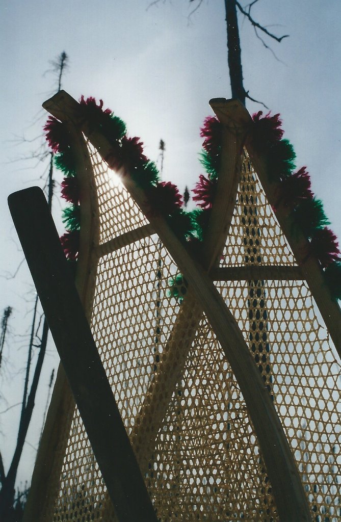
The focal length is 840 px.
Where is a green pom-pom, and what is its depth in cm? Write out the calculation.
Position in the image: (281, 160)
Edge pixels: (276, 180), (285, 139)
Size in pixels = sqrt((285 - 276)^2 + (180 - 139)^2) = 42 px
Actual size ≈ 4.5 cm
Depth = focal length * actual size / size in pixels = 840 * 4.5 / 42 = 90.0 cm
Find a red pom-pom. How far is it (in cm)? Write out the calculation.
Position in the image: (296, 188)
Edge pixels: (285, 205), (306, 167)
Size in pixels = sqrt((306 - 285)^2 + (205 - 167)^2) = 43 px
Actual size ≈ 4.7 cm
Depth = focal length * actual size / size in pixels = 840 * 4.7 / 43 = 91.8 cm
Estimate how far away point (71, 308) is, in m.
0.779
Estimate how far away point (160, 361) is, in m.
0.923
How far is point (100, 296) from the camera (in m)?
0.994
